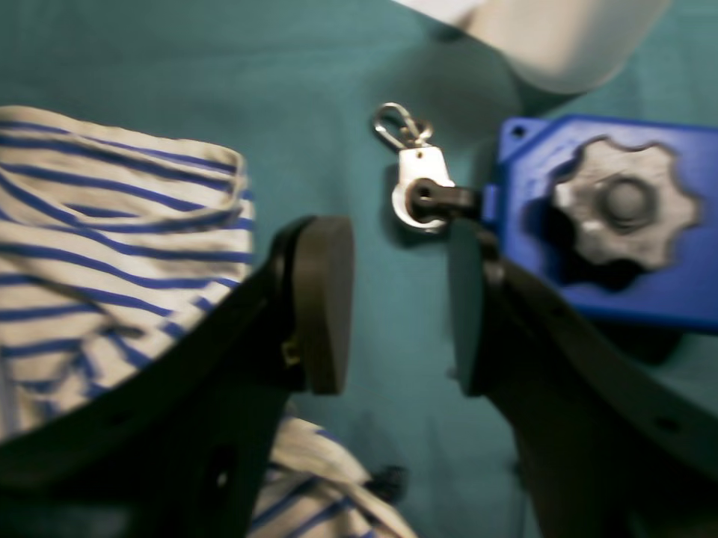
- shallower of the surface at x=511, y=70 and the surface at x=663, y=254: the surface at x=663, y=254
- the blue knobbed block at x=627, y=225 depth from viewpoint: 165 mm
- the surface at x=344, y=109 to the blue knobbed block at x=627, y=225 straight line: 158 mm
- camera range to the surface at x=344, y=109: 235 mm
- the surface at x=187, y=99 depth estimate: 240 mm
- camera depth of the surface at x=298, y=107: 236 mm
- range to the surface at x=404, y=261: 225 mm
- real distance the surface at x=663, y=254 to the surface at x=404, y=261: 122 mm
